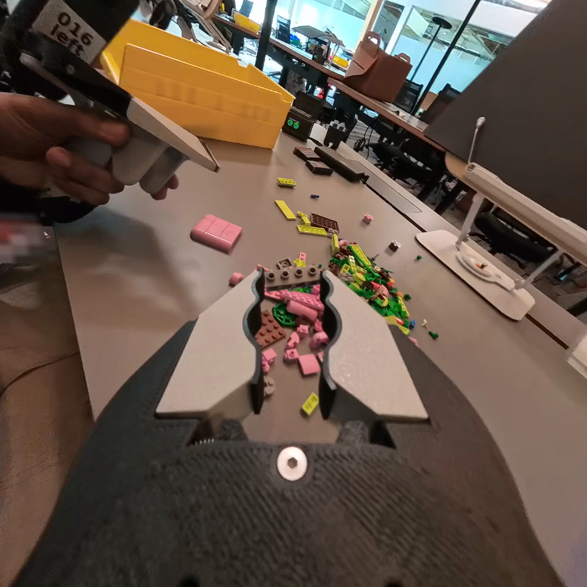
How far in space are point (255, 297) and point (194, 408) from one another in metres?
0.052

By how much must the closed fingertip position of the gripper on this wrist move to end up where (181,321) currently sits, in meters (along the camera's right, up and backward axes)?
(-0.093, -0.038, -0.053)

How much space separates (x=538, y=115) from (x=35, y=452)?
648mm

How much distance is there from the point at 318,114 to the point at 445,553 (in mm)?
814

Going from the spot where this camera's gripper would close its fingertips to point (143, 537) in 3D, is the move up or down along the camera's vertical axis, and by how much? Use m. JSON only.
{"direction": "down", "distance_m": 0.055}

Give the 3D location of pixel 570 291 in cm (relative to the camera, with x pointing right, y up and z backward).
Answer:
(314.9, 1.9, -280.5)

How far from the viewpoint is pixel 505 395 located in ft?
0.913

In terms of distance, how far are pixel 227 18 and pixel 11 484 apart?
507.6 cm

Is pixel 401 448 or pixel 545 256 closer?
pixel 401 448

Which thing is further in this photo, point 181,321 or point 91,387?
point 181,321

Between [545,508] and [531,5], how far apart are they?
703.7 cm

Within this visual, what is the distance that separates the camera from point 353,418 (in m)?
0.068

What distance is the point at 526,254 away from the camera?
1720mm

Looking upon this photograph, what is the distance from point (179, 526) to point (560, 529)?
31.6 cm

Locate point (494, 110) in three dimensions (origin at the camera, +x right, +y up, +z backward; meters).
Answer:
(0.323, 0.294, -0.395)

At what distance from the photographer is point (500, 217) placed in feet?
6.659

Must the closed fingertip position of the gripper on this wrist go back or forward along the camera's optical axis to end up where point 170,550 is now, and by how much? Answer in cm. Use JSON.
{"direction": "back", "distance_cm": 11.3}

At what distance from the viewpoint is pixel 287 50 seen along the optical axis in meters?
2.254

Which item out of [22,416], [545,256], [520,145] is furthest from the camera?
[545,256]

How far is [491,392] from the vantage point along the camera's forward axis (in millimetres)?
274

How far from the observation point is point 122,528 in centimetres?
4.1

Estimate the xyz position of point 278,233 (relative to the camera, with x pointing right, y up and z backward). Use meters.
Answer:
(-0.020, 0.083, -0.340)

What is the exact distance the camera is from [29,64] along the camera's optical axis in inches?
6.71

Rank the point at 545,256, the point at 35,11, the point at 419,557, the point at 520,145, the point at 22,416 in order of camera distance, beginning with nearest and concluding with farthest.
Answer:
the point at 419,557, the point at 22,416, the point at 35,11, the point at 520,145, the point at 545,256

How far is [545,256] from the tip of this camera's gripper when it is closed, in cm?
230.2

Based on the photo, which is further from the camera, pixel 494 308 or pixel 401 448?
pixel 494 308

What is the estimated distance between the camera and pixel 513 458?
0.741 feet
